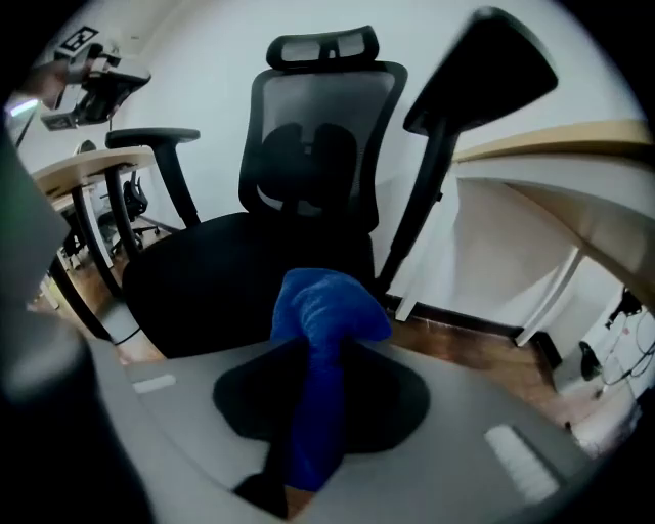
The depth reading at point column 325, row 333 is 3.7in.
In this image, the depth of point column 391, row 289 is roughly 22.4in.
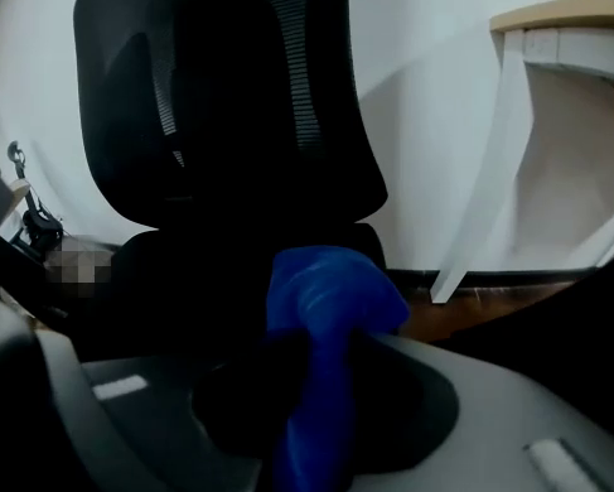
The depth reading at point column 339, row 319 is 3.8in.
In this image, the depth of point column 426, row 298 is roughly 16.7in.
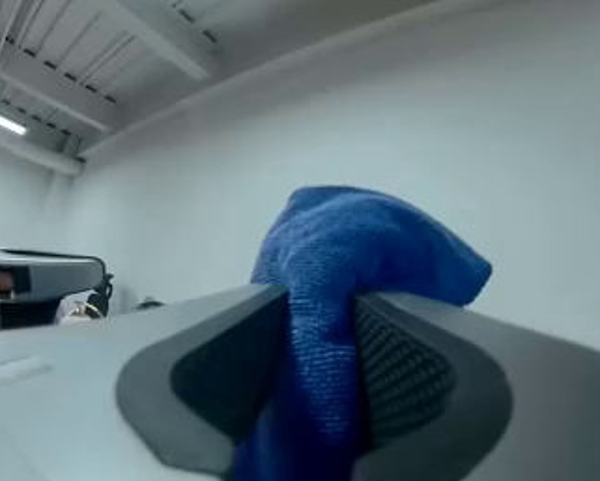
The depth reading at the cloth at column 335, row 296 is 4.2in.
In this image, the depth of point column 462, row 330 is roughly 2.7in.
